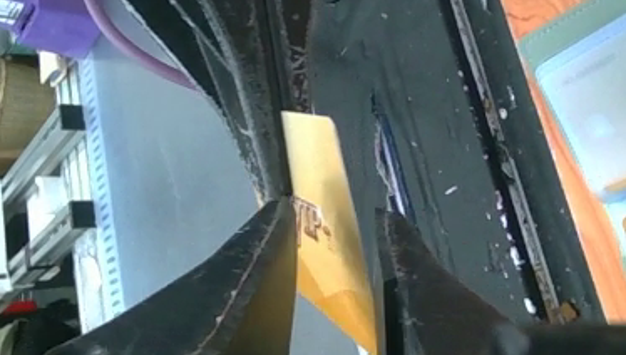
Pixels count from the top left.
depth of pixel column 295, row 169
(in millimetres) about 171 millimetres
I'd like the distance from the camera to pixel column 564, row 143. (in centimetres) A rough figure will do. about 31 centimetres
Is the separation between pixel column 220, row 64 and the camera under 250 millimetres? yes
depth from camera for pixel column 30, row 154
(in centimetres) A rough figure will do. about 89 centimetres
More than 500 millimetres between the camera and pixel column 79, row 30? yes
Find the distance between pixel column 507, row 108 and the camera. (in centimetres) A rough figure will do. about 35 centimetres
